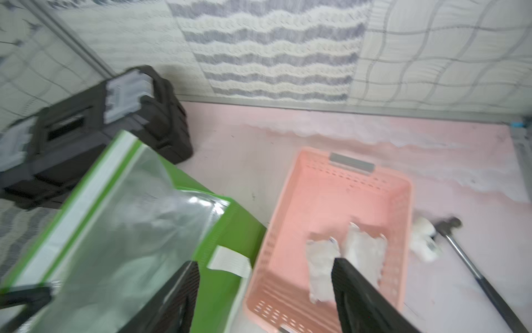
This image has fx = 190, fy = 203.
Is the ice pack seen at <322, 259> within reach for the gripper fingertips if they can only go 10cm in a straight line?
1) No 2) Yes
1)
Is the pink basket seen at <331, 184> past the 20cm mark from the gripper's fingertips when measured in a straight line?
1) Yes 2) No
1)
